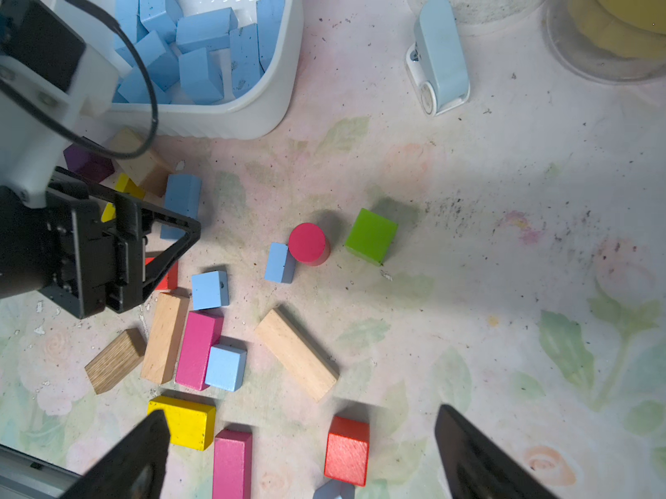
Suppose the blue cube at x=226, y=357 and the red block at x=348, y=437 trade spots. Would the blue cube at x=226, y=357 then be the one farther left in the image? Answer: no
To drag the red block at x=348, y=437 away from the blue cube at x=226, y=357, should I pull it rightward in the picture? Answer: yes
